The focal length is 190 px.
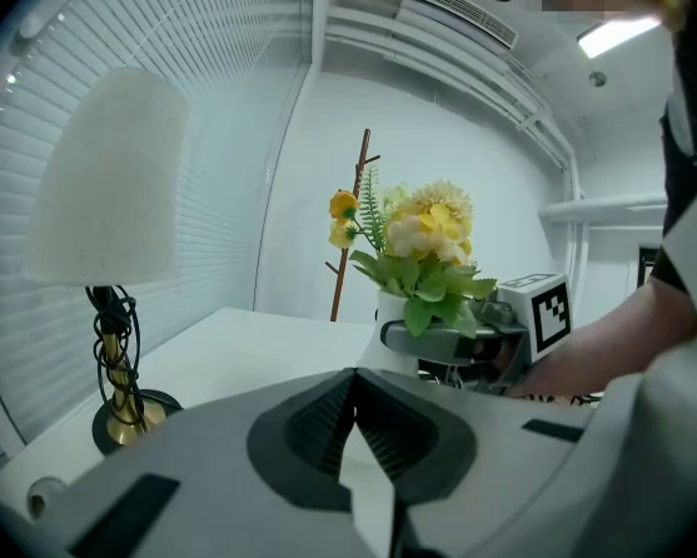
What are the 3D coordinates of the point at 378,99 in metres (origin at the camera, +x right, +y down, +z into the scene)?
(0.261, -1.588, 1.268)

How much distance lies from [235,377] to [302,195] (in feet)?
4.19

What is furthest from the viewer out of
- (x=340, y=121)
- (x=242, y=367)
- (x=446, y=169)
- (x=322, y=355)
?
(x=446, y=169)

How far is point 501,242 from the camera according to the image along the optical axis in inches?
63.60

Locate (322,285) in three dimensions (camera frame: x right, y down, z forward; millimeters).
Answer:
(-199, 53, 1421)

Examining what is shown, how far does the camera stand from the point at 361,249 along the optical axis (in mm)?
1415

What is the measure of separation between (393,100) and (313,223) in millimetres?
1371

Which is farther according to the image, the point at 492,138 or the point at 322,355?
the point at 492,138

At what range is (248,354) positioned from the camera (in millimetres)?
424

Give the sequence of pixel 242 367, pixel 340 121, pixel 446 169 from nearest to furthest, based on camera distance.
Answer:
1. pixel 242 367
2. pixel 340 121
3. pixel 446 169

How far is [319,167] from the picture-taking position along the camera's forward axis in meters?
1.29

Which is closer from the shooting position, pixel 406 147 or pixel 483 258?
pixel 406 147

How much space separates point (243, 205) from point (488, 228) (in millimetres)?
2032

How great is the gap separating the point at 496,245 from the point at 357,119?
177.0cm

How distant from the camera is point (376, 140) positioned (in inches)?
51.86

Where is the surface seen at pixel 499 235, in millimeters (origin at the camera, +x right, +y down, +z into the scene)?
(1556, -437, 1602)

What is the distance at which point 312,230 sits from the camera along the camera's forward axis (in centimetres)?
135.2

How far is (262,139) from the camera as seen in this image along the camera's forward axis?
2.445ft

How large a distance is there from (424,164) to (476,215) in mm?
688

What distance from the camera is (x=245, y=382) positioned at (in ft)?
1.08

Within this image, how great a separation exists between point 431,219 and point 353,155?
146.6 centimetres

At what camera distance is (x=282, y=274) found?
1.37 meters

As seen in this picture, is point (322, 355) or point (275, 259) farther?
point (275, 259)
